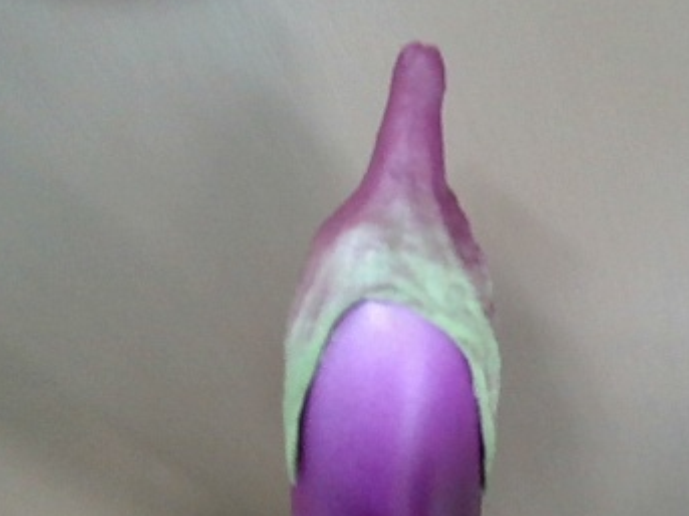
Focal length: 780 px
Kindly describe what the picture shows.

The picture shows the stem end of a glossy purple eggplant, with a pale green and reddish-purple cap, against a plain greyish-beige surface.

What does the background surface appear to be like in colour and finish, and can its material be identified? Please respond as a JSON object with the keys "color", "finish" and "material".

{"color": "greyish beige", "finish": "plain and smooth-looking", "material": "uncertain"}

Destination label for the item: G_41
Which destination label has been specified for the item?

G_41

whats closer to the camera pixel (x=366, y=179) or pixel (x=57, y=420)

Pixel (x=366, y=179)

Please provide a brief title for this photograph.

Close-up of a purple eggplant

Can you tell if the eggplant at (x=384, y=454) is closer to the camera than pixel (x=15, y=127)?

Yes

